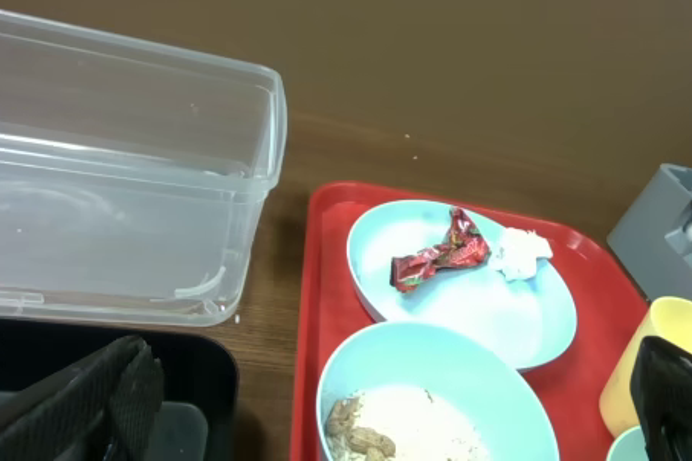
The plate at (512, 315) lies ahead of the gripper tips, along the gripper axis, by 0.231 meters.
Measured along the approach axis, the fingertips are short of the red tray at (567, 382) by 0.181 meters.
Along where the gripper points, the separation between its tips and the cup at (679, 321) is 0.177 meters.
The alignment correction needed for the red tray at (567, 382) in the end effector's frame is 0.120 meters to the right and 0.203 meters down.
The sideways correction needed to align the end effector with the cup at (679, 321) is 0.183 meters to the right.
To line the gripper up with the plate at (512, 315), it needs to move 0.090 meters to the right.
